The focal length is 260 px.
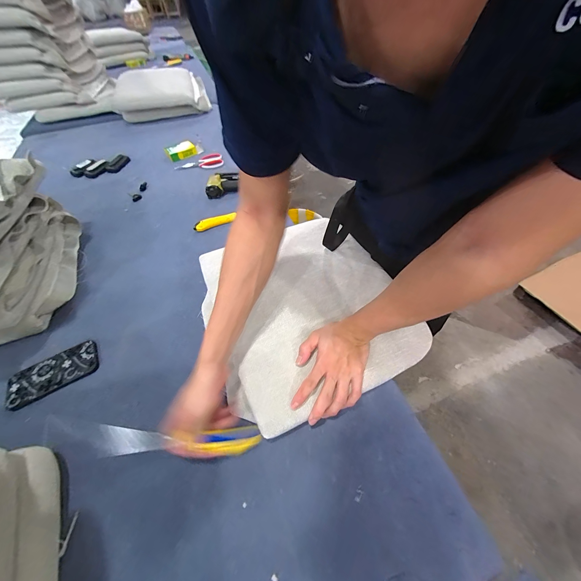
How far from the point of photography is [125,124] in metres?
1.33

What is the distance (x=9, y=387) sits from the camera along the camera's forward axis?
517 millimetres

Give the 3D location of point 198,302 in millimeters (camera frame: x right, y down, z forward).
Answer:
(-224, 30, 626)

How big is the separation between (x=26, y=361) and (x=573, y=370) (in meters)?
2.04

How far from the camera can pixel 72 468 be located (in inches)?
16.41

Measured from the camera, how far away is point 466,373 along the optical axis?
1.23m

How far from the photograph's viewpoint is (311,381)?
0.43 m

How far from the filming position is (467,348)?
4.276 ft

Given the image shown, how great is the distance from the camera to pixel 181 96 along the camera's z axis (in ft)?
5.01

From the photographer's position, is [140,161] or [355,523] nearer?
[355,523]

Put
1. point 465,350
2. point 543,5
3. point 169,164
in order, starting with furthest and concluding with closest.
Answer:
point 465,350 → point 169,164 → point 543,5

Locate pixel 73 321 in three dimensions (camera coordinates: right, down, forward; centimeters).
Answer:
(-50.3, 7.1, 59.8)

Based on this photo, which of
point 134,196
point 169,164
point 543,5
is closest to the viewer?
point 543,5

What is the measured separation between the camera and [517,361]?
4.114 feet

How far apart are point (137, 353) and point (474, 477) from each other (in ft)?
4.25

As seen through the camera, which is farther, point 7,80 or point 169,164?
point 7,80

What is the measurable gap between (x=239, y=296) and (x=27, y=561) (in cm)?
44.2

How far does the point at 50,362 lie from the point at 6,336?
0.12m

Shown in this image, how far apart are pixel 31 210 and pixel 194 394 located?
64.9 centimetres

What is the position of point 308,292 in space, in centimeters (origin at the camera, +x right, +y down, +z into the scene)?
(4.0, 0.5, 55.4)

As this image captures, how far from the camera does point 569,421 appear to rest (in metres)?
1.11

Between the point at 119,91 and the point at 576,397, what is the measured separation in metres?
2.75
